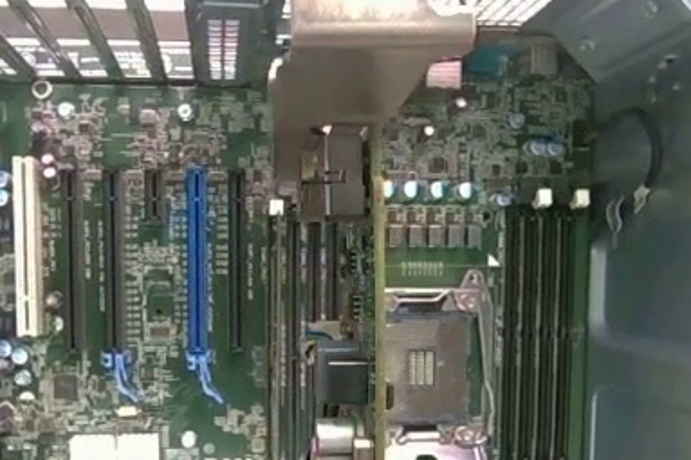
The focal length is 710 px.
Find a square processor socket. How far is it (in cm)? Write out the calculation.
Location: (430, 367)
Opposite edges: (432, 312), (432, 423)
Apparent size = 423 - 312 = 111 px
Physical size ≈ 5.8 cm
Distance = focal length × physical size / apparent size = 710 × 5.8 / 111 = 37.1 cm
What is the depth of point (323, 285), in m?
0.36
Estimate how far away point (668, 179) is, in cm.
31.0
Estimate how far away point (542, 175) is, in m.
0.37
